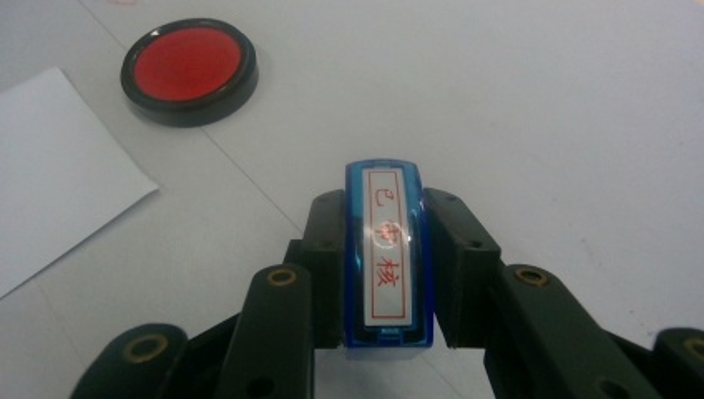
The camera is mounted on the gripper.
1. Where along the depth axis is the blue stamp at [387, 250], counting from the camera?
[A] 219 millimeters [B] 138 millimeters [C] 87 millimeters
C
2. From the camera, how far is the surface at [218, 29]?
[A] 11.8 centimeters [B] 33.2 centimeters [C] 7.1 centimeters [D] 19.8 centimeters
D
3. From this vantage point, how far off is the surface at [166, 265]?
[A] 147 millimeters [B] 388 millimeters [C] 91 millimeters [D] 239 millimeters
A
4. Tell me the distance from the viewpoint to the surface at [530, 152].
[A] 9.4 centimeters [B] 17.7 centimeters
B
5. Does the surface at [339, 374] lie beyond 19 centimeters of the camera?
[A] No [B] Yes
A
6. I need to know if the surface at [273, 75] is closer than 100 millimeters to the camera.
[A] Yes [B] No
B
